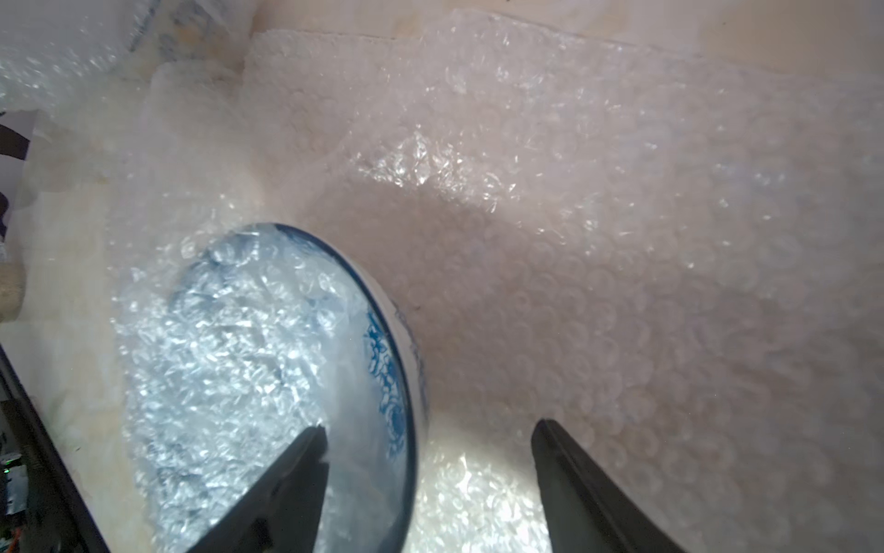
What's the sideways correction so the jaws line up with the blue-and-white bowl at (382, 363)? 0.6 in left.
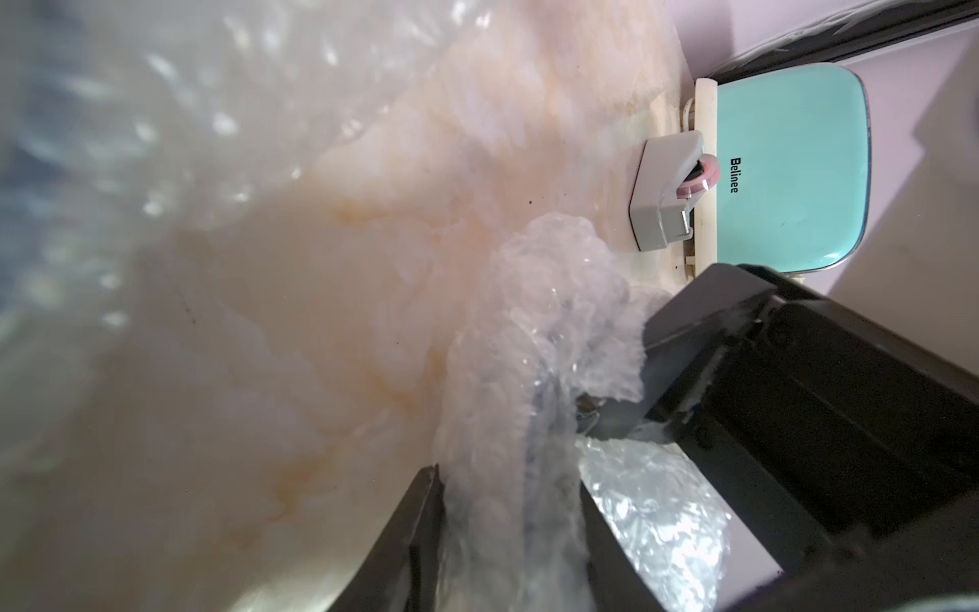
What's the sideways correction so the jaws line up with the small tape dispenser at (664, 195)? 5.9 in right.
